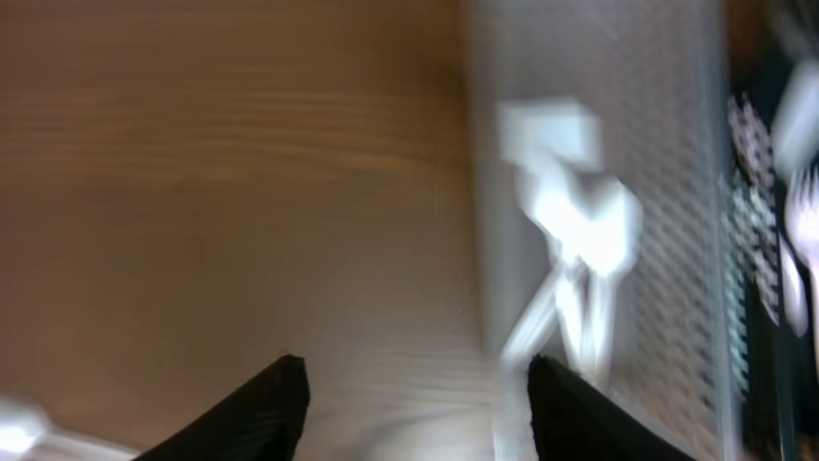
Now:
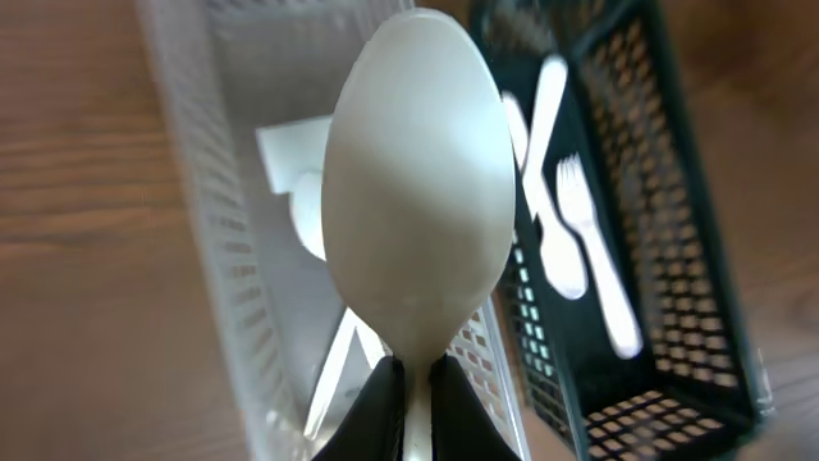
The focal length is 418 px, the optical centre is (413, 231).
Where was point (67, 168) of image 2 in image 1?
[356, 120]
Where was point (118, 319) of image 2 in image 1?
[371, 243]
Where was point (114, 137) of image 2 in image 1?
[393, 101]
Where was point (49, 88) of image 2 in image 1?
[355, 58]
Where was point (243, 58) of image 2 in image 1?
[502, 46]
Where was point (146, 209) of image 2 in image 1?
[406, 161]
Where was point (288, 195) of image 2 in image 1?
[517, 167]
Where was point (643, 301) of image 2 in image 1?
out of view
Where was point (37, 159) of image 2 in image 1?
[338, 110]
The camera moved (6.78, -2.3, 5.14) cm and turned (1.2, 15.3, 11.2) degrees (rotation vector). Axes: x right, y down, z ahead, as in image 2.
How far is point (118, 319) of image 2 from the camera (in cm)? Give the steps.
Match in image 1: (371, 243)
Lens distortion: small
Without the rotation = (371, 243) rotated by (-1.2, -15.3, -11.2) degrees = (257, 273)
Parallax in x = 257 - 118 = 139 px
Pixels from centre = 257 - 413 = -156 px
Depth = (focal length · move right - pixels from centre · move ahead) / parallax = (418 · 6.78 - (-156) · 5.14) / 139 = (2834.04 - (-801.84)) / 139 = 3635.88 / 139 = 26.2 cm
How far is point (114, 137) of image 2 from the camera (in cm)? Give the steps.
Match in image 1: (393, 101)
Lens distortion: small
Without the rotation = (393, 101) rotated by (-1.2, -15.3, -11.2) degrees = (252, 121)
Parallax in x = 252 - 114 = 138 px
Pixels from centre = 252 - 413 = -161 px
Depth = (focal length · move right - pixels from centre · move ahead) / parallax = (418 · 6.78 - (-161) · 5.14) / 138 = (2834.04 - (-827.54)) / 138 = 3661.58 / 138 = 26.5 cm
